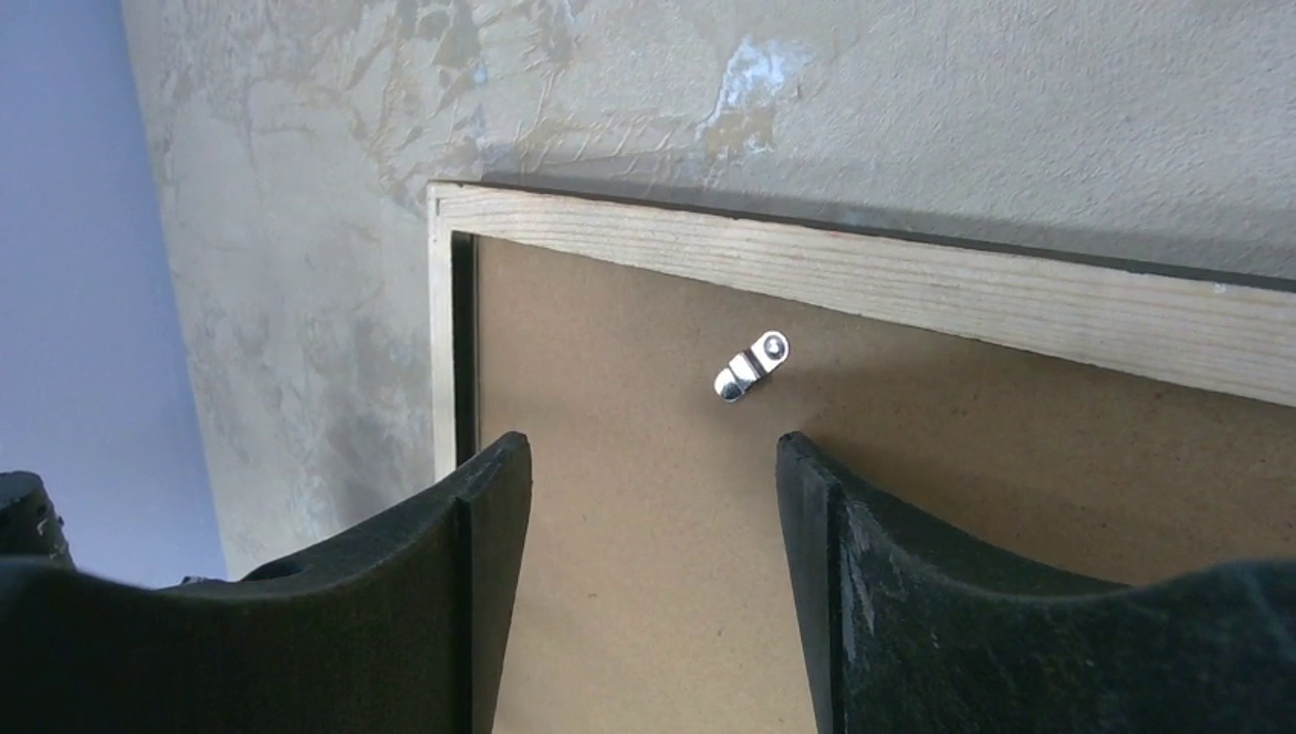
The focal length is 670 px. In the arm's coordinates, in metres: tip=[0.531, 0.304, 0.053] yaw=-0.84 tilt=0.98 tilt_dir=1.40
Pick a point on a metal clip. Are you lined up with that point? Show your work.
Metal clip: pixel (752, 367)
Going straight down, the gripper lands at: (725, 423)
Gap right in the image ≈ 0.008 m
Gap up in the image ≈ 0.015 m
Image right, in the arm's axes = (cos(yaw), sin(yaw)) = (cos(-0.84), sin(-0.84)) = (0.667, -0.745)
Image up, in the arm's axes = (-sin(yaw), cos(yaw)) = (0.745, 0.667)
Move = gap right × image right + gap up × image up = 0.008 × (0.667, -0.745) + 0.015 × (0.745, 0.667) = (0.017, 0.004) m
New position = tip + move = (0.531, 0.304) + (0.017, 0.004) = (0.548, 0.308) m
Length of the move = √(0.017² + 0.004²) = 0.017 m
Lined up (within 0.02 m)? 0.017 < 0.02, so yes
